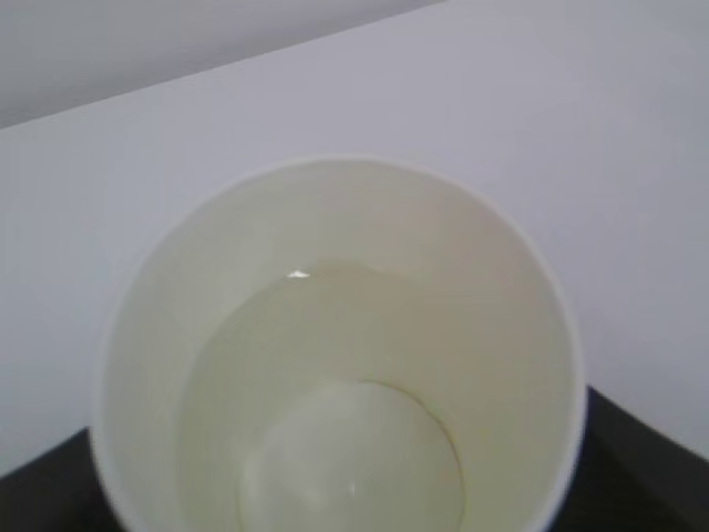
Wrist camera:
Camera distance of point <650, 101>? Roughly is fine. Approx. 11 in
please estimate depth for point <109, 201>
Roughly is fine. Approx. 9 in
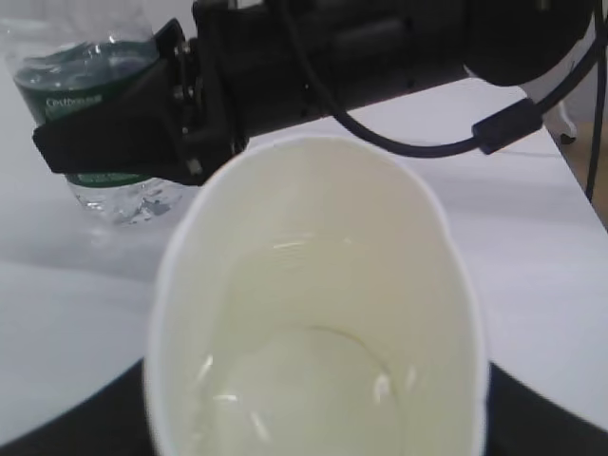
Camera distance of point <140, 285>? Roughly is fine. Approx. 10 in
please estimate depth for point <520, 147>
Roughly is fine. Approx. 16 in
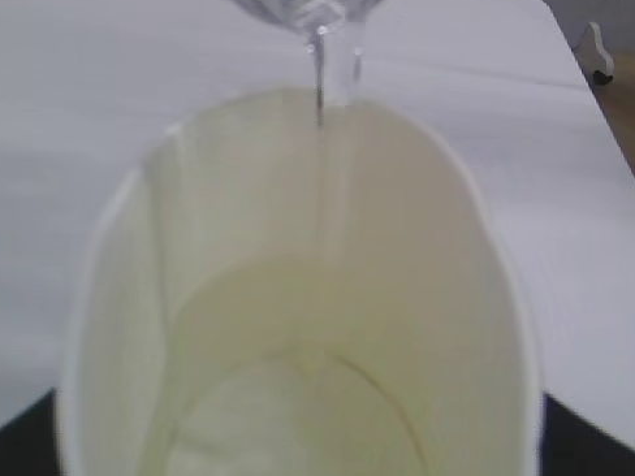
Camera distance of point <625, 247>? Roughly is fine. Approx. 12 in
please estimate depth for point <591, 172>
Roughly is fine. Approx. 13 in
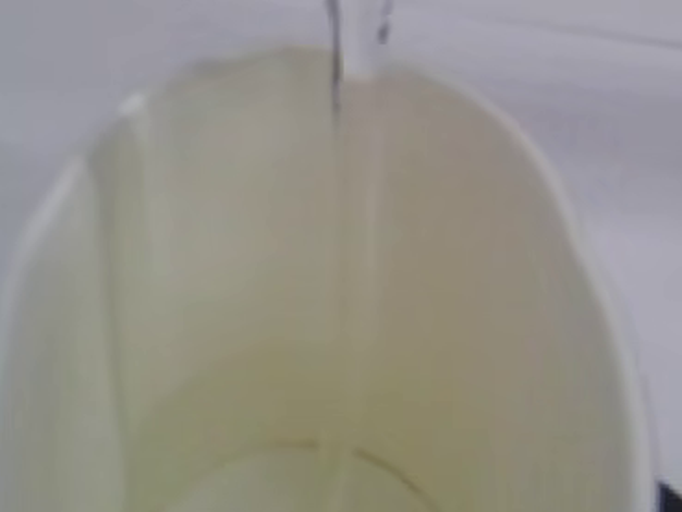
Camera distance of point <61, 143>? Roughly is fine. Approx. 12 in
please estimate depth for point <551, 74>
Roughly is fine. Approx. 15 in
